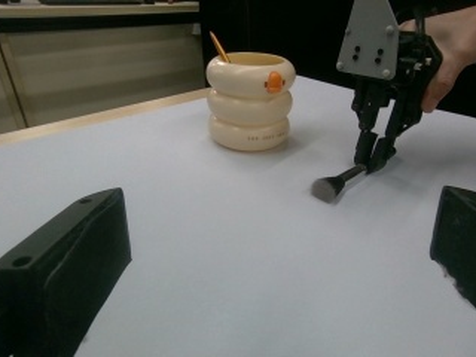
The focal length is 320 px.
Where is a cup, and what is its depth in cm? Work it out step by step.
Location: (250, 98)
Edge pixels: (207, 101), (292, 101)
Apparent size = 292 − 207 = 85 px
True size ≈ 9.7 cm
Depth = focal length × true size ÷ apparent size = 320 × 9.7 ÷ 85 = 36.5 cm
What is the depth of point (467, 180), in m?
0.343
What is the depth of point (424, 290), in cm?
21.5
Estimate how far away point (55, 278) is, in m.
0.062
